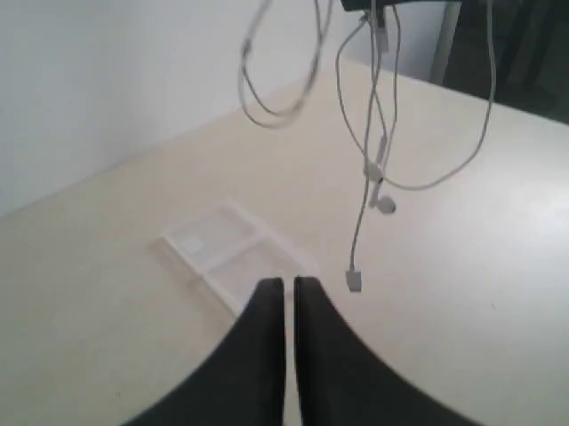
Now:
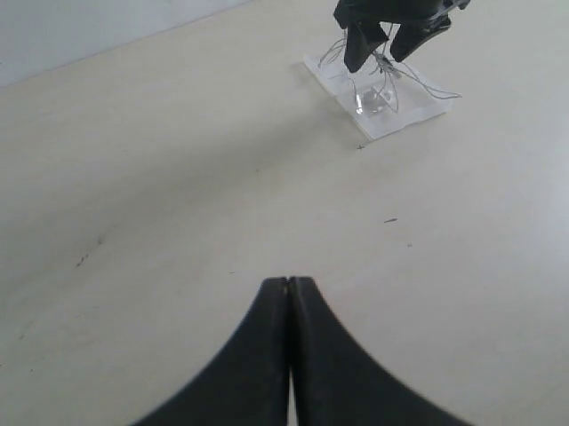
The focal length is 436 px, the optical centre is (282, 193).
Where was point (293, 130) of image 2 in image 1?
[159, 327]
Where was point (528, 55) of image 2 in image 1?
[375, 204]
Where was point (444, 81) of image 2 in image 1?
[306, 241]
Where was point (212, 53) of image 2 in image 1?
[58, 240]
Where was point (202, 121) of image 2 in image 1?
[46, 335]
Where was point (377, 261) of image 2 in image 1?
out of view
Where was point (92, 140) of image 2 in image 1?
out of view
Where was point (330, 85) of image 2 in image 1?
[195, 262]
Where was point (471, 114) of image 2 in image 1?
[338, 277]
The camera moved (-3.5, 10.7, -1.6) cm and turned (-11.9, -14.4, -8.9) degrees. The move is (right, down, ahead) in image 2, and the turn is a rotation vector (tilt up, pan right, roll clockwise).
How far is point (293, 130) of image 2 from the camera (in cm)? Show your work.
In image 1: (159, 327)
Lens distortion: small
Without the rotation = (159, 327) rotated by (11.9, 14.4, 8.9) degrees = (263, 218)
Shift in y = 218 − 130 = 88 px
Pixels from centre = 218 − 193 = 25 px
Depth = (focal length × move down − pixels from centre × move ahead) / shift = (436 × 10.7 − 25 × (-1.6)) / 88 = (4665.2 − (-40)) / 88 = 4705.2 / 88 = 53.5 cm
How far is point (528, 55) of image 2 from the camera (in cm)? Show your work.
In image 1: (375, 204)
Lens distortion: small
Without the rotation = (375, 204) rotated by (11.9, 14.4, 8.9) degrees = (505, 134)
Shift in y = 134 − 55 = 79 px
Pixels from centre = 134 − 193 = -59 px
Depth = (focal length × move down − pixels from centre × move ahead) / shift = (436 × 10.7 − (-59) × (-1.6)) / 79 = (4665.2 − 94.4) / 79 = 4570.8 / 79 = 57.9 cm
